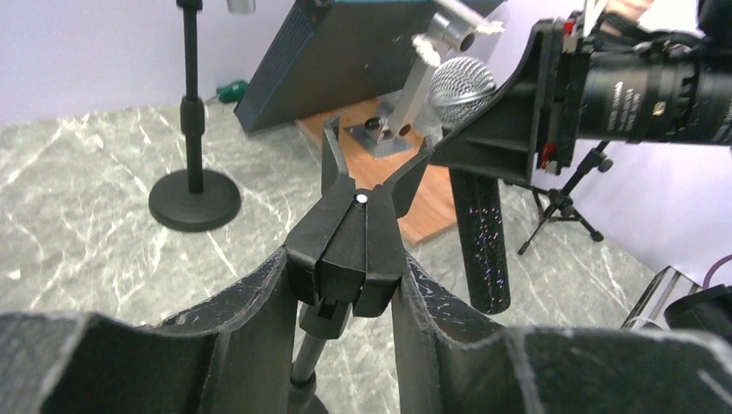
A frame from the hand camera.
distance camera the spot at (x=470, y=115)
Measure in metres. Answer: 0.268 m
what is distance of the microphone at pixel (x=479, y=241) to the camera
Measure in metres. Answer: 0.329 m
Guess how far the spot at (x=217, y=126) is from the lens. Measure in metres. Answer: 0.616 m
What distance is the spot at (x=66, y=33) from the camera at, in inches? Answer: 19.0 in
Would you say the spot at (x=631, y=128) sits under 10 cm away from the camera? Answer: no
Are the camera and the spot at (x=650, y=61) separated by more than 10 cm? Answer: yes
